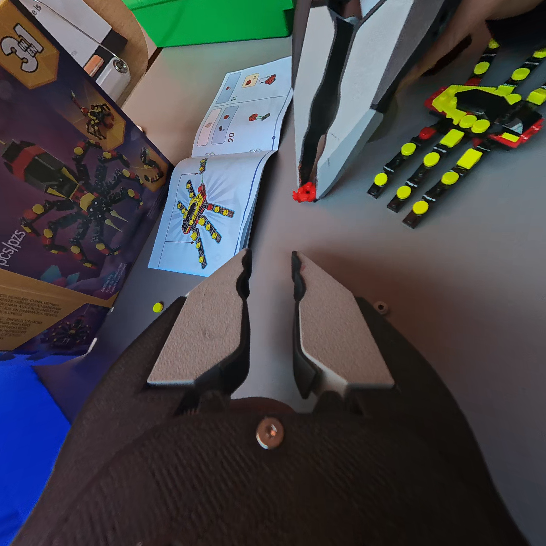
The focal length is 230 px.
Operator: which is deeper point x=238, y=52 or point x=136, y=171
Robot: point x=238, y=52
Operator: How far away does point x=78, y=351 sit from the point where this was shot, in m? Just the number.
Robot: 0.200
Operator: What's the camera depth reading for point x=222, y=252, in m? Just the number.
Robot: 0.184
